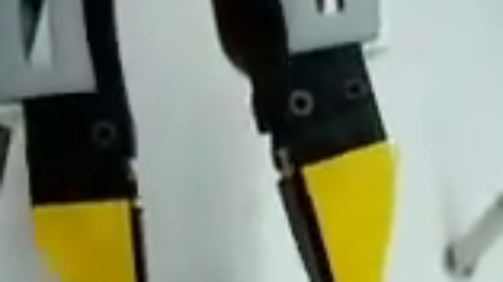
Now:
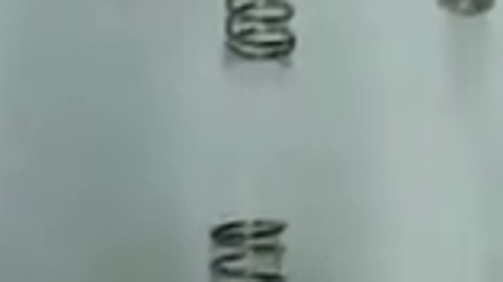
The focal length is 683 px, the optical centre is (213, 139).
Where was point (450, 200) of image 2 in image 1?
out of view
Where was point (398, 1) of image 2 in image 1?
[415, 265]
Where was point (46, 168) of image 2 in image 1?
out of view
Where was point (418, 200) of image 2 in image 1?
out of view
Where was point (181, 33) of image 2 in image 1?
out of view
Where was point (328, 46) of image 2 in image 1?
out of view
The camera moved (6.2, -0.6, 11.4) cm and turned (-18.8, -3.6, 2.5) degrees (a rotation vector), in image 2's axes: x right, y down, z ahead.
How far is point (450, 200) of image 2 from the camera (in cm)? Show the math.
Same point in image 1: out of view, so can't triangulate
Depth ≈ 14.1 cm
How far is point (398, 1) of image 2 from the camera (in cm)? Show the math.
Same point in image 1: (415, 265)
Lens distortion: too large to triangulate
Depth ≈ 15.4 cm
